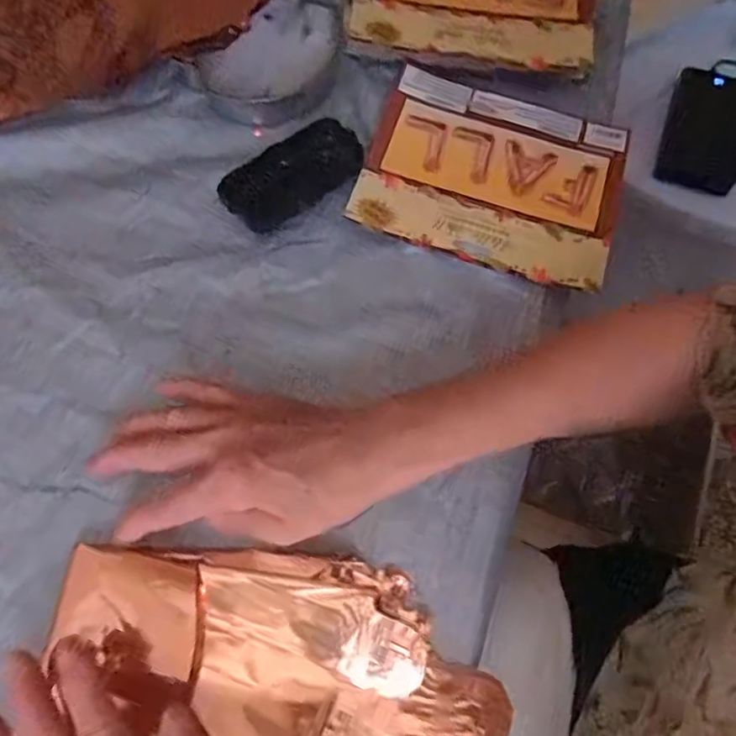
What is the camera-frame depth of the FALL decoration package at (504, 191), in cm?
45.1
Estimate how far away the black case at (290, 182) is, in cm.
43.8
